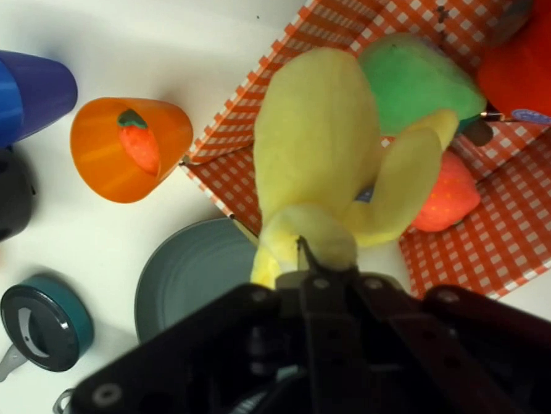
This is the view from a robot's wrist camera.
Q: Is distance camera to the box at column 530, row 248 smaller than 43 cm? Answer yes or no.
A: yes
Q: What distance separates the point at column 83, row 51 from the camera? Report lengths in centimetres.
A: 39.0 cm
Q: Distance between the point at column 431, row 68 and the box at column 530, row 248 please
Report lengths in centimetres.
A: 11.2 cm
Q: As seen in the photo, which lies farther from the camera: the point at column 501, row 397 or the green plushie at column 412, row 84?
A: the green plushie at column 412, row 84
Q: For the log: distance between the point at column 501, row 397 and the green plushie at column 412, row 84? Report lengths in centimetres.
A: 21.4 cm
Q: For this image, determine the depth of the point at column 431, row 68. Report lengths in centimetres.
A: 26.3 cm
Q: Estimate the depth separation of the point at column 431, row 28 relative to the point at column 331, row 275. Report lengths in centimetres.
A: 16.8 cm
